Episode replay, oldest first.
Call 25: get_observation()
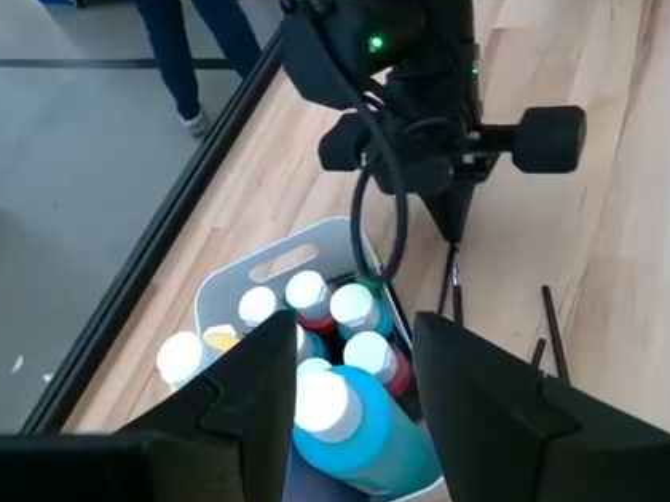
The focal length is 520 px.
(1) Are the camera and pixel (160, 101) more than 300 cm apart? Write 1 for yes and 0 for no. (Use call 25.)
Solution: 0
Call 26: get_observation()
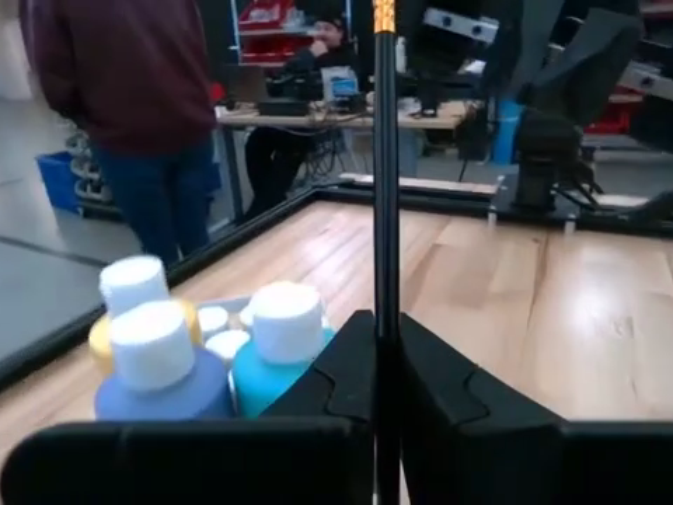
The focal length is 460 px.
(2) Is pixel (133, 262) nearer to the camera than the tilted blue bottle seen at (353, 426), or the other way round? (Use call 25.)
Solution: When the tilted blue bottle seen at (353, 426) and pixel (133, 262) are compared by distance to the camera, the closer is the tilted blue bottle seen at (353, 426).
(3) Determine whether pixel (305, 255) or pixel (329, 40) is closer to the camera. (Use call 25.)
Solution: Of pixel (305, 255) and pixel (329, 40), nearest the camera position is pixel (329, 40).
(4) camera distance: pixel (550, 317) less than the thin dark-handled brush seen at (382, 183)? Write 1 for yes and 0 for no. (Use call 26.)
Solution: 0
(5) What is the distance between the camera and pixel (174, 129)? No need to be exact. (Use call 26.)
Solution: Pixel (174, 129) has a depth from the camera of 131 cm.
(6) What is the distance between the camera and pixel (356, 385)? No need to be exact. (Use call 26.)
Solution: The depth at pixel (356, 385) is 7 cm.
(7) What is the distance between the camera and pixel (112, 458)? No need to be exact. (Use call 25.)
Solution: Looking through the camera, pixel (112, 458) is about 3 cm away.
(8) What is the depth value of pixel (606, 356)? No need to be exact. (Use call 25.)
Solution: The estimated depth of pixel (606, 356) from the camera is 35 cm.
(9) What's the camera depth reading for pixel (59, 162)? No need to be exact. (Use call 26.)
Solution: The picture puts pixel (59, 162) at a depth of 338 cm.
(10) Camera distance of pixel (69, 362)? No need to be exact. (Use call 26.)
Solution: Looking through the camera, pixel (69, 362) is about 42 cm away.
